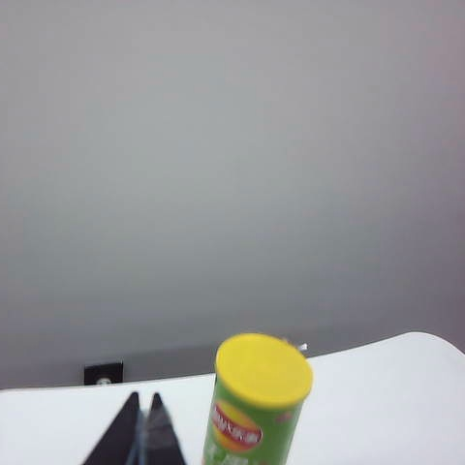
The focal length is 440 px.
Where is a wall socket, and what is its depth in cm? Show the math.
Position in the image: (104, 373)
Edge pixels: (84, 375), (122, 372)
Apparent size = sqrt((122 - 84)^2 + (375 - 372)^2) = 38 px
True size: about 8.3 cm
Depth = focal length * true size / apparent size = 440 * 8.3 / 38 = 96.1 cm
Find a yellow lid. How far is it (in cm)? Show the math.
Position in the image: (261, 368)
Edge pixels: (217, 355), (310, 386)
Apparent size = sqrt((310 - 217)^2 + (386 - 355)^2) = 98 px
True size: about 7.0 cm
Depth = focal length * true size / apparent size = 440 * 7.0 / 98 = 31.4 cm
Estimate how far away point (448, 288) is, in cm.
119.1
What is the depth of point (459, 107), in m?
0.919
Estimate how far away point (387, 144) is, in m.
0.915
